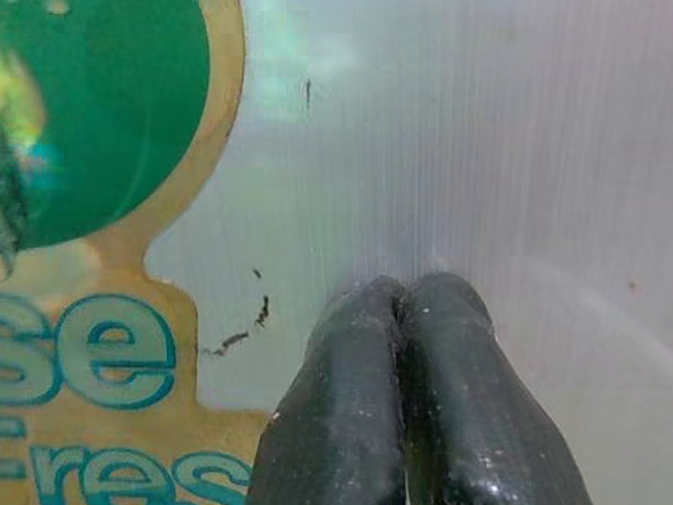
Between the surface at (435, 390) and the surface at (606, 170), the one more in the foreground is the surface at (435, 390).
Comparing the surface at (349, 415) with the surface at (527, 231), the object at greater depth is the surface at (527, 231).
The range from the camera to the surface at (299, 399) is 6 centimetres.
In camera coordinates, the surface at (480, 132) has a depth of 10 centimetres.
